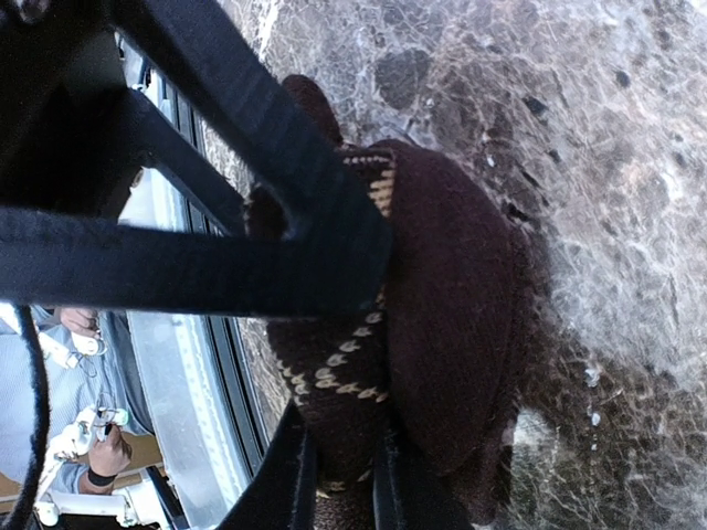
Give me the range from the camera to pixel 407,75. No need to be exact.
around 3 inches

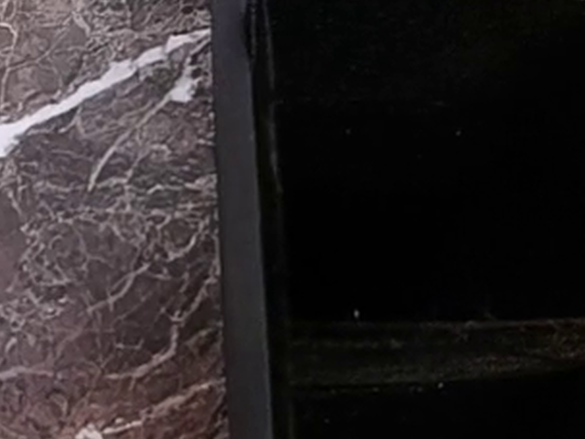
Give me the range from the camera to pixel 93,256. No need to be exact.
around 6 inches

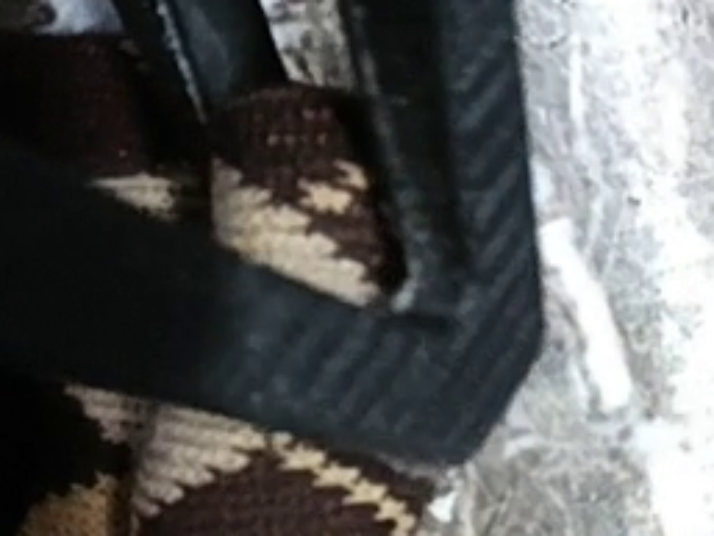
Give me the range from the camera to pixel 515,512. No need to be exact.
around 4 inches

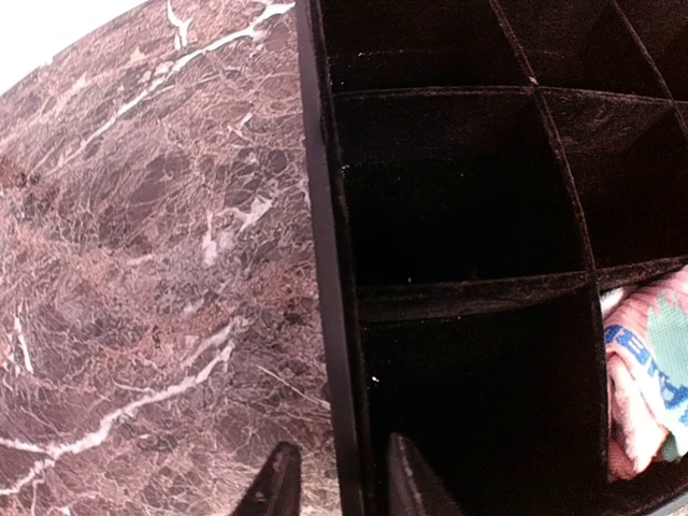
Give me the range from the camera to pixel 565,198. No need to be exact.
around 4 inches

